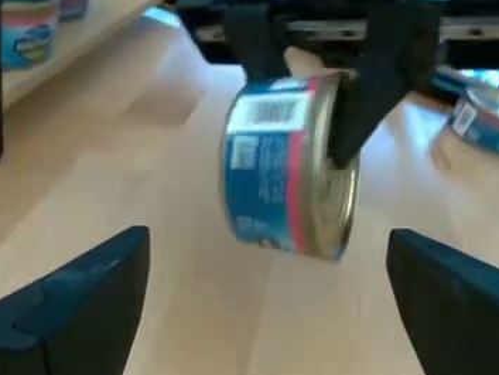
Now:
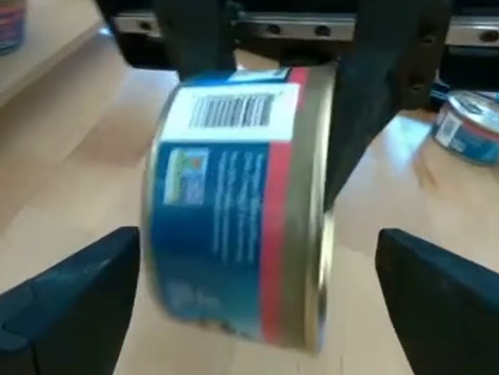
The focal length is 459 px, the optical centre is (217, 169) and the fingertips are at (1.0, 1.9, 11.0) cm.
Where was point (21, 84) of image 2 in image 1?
[86, 46]
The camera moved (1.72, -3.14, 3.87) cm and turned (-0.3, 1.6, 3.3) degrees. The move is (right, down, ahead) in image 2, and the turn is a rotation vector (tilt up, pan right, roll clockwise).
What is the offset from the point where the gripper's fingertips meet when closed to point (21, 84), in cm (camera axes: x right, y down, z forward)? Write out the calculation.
In image 1: (86, 46)
Lens distortion: small
Corrected for the turn = (86, 46) rotated by (0.3, -1.6, -3.3) degrees = (65, 51)
Parallax in x = 65 − 21 = 44 px
Pixels from centre = 65 − 217 = -152 px
Depth = (focal length × move right − pixels from centre × move ahead) / parallax = (459 × 1.72 − (-152) × 3.87) / 44 = (789.48 − (-588.24)) / 44 = 1377.72 / 44 = 31.3 cm
Right of the camera = (x − centre x) × depth / focal length = (21 − 217) × 31.3 / 459 = -13.4 cm
Down from the camera = (y − centre y) × depth / focal length = (84 − 169) × 31.3 / 459 = -5.8 cm
Offset = (right, down, depth) − fingertips = (-13.4, -5.8, 31.3) − (1.0, 1.9, 11.0) = (-14.4, -7.7, 20.3) cm
Is that point where the fingertips would close? no
